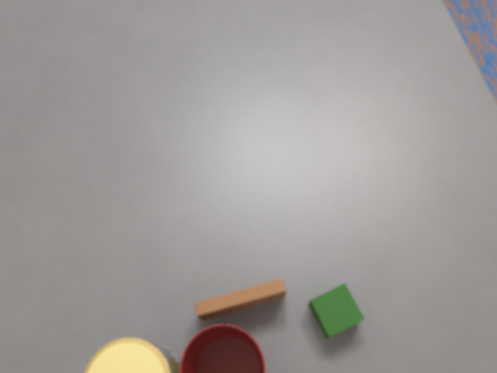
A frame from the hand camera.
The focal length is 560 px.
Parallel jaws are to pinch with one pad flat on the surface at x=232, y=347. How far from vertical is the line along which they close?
0 deg

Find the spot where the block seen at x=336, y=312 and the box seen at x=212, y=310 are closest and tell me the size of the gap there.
1.0 inches

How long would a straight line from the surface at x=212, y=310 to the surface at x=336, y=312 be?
4.6 inches

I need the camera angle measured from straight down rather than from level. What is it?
18 deg

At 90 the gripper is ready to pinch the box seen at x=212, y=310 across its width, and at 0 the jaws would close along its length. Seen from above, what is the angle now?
15 deg

